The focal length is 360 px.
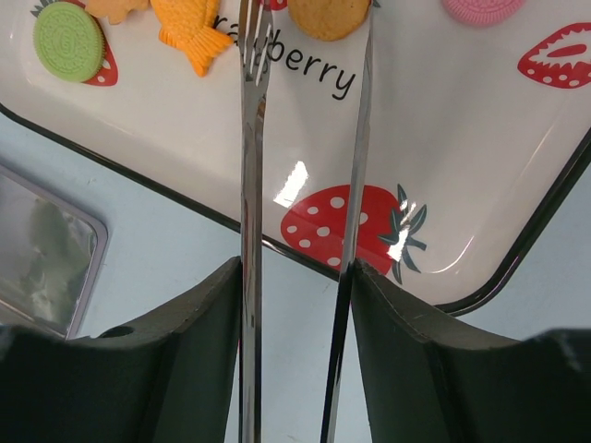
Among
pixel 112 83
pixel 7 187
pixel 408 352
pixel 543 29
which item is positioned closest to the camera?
pixel 408 352

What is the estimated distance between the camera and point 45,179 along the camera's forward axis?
0.256m

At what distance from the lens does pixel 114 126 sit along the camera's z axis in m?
0.233

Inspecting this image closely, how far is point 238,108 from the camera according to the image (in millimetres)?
216

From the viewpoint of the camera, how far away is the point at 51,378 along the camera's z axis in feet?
0.127

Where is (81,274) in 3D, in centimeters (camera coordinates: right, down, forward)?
(-16.3, 3.8, 26.8)

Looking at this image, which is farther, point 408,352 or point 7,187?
point 7,187

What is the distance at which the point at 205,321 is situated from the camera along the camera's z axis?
0.285 ft

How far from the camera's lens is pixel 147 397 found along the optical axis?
0.058 metres

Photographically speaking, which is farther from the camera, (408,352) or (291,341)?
(291,341)

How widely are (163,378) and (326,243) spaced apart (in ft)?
0.544

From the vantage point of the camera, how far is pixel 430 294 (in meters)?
0.215

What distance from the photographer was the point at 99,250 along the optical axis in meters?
0.259

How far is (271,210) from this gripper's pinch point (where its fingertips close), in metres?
0.082

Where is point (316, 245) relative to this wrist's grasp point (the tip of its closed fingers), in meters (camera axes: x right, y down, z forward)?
(0.011, -0.004, 0.071)

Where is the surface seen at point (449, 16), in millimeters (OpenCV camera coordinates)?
(77, -107, 184)

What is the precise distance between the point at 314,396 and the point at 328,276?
0.101 metres

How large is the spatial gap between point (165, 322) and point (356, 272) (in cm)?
7.1

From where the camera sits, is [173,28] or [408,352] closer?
[408,352]

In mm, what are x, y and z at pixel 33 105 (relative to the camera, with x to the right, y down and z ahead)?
(-177, -79, 237)

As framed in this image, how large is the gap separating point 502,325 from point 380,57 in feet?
0.573

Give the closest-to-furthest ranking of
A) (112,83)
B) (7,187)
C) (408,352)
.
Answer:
(408,352), (112,83), (7,187)

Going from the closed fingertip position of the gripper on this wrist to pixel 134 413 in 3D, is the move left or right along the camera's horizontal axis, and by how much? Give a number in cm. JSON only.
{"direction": "left", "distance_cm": 2.5}

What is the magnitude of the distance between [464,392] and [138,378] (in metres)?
0.048

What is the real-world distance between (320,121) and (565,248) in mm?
157

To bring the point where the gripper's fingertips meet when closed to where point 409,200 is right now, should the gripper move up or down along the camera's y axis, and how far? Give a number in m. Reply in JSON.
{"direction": "up", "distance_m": 0.030}

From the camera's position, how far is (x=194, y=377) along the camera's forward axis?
0.077 metres
